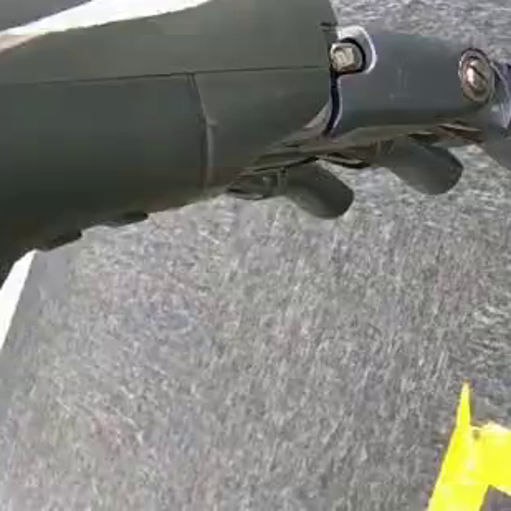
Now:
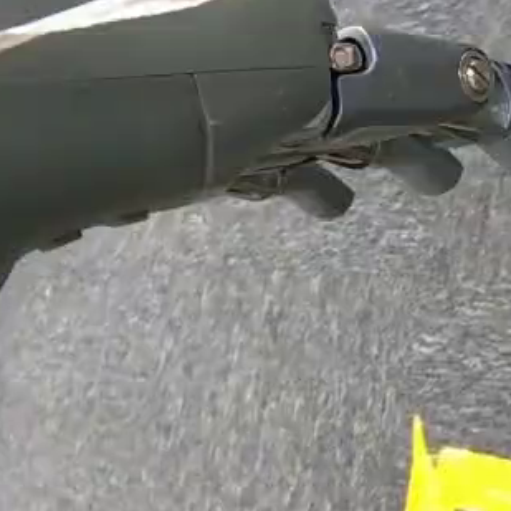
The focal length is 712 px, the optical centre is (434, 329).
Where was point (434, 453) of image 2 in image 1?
[477, 426]
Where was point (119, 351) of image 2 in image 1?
[187, 261]
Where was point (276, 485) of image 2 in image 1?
[318, 423]
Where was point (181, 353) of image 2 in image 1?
[245, 274]
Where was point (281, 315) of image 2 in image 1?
[348, 255]
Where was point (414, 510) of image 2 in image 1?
[448, 477]
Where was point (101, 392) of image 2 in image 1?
[164, 298]
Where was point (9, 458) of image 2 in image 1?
[71, 344]
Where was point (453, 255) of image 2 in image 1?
out of view
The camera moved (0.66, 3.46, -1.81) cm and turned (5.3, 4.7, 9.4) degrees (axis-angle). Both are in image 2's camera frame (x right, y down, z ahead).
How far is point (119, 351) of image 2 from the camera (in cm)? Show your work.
In image 1: (187, 261)
Lens distortion: small
With the camera's turn undone = (187, 261) rotated by (-5.3, -4.7, -9.4) degrees = (118, 373)
Parallax in y = 373 − 351 = 22 px
Pixels from centre = 373 − 329 = 44 px
Depth = (focal length × move down − pixels from centre × move ahead) ÷ parallax = (712 × 3.46 − 44 × (-1.81)) ÷ 22 = (2463.52 − (-79.64)) ÷ 22 = 2543.16 ÷ 22 = 115.6 cm
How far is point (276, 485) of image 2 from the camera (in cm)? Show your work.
In image 1: (318, 423)
Lens distortion: small
With the camera's turn undone = (318, 423) rotated by (-5.3, -4.7, -9.4) degrees = (278, 516)
Parallax in y = 516 − 485 = 31 px
Pixels from centre = 516 − 329 = 187 px
Depth = (focal length × move down − pixels from centre × move ahead) ÷ parallax = (712 × 3.46 − 187 × (-1.81)) ÷ 31 = (2463.52 − (-338.47)) ÷ 31 = 2801.99 ÷ 31 = 90.4 cm
